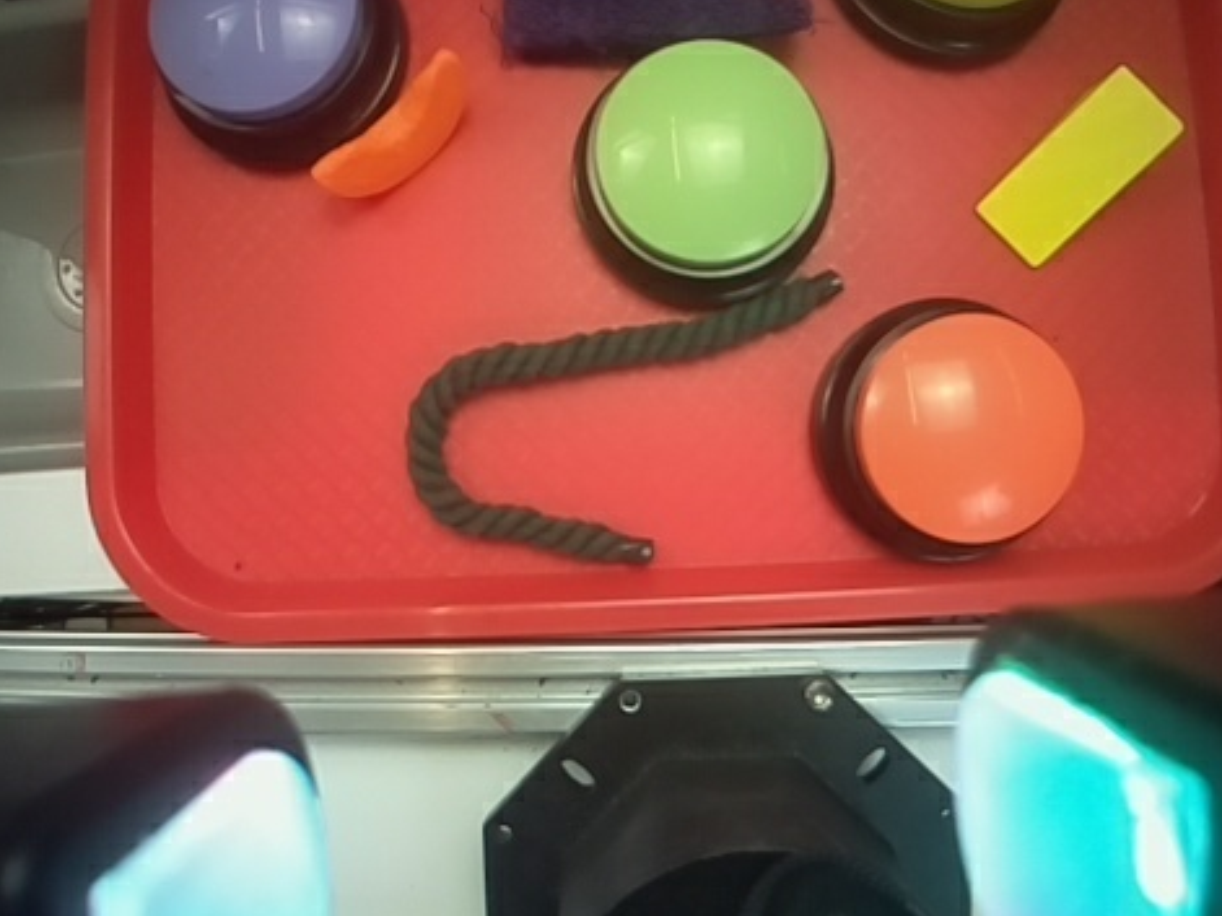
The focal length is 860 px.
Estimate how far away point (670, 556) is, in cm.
29.7
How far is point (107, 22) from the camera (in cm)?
29.0
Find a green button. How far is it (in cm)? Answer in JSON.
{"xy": [709, 159], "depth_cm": 26.9}
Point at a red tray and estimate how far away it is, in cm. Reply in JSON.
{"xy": [201, 546], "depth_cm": 29.3}
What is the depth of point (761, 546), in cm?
29.8
